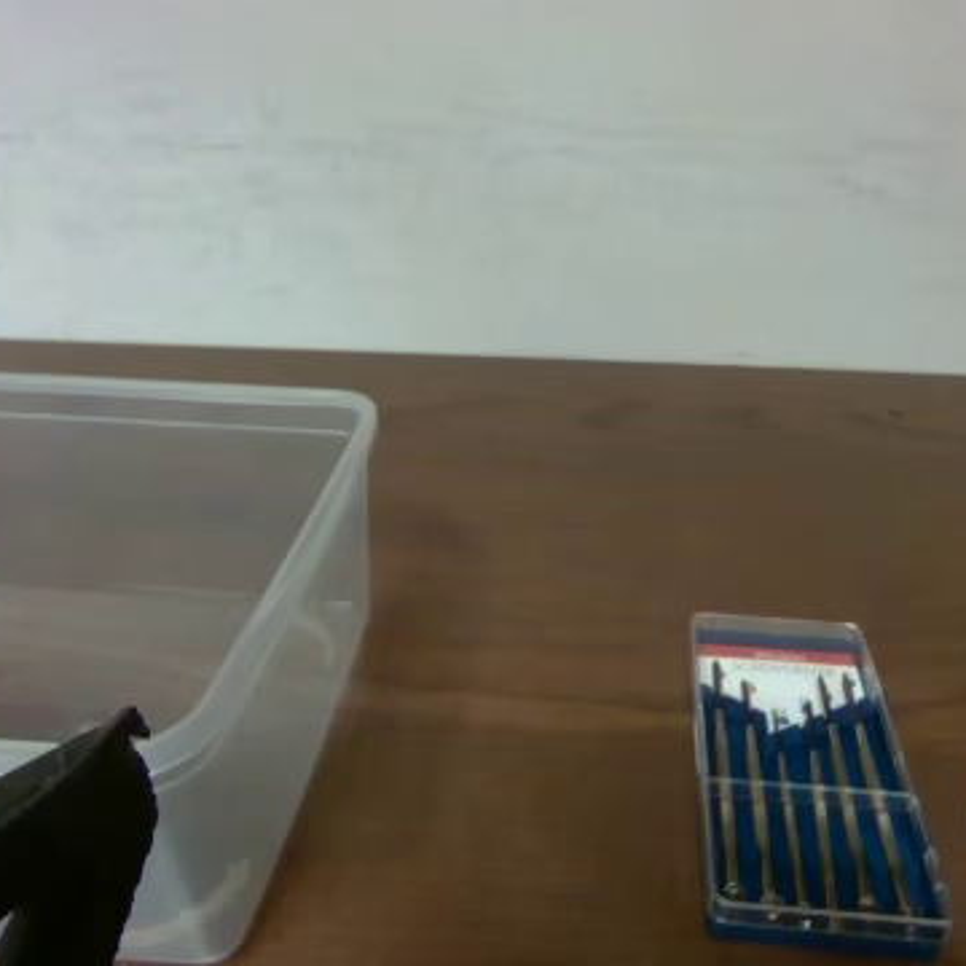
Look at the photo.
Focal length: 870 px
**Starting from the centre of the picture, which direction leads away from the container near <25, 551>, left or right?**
right

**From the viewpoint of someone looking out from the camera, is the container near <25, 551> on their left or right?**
left

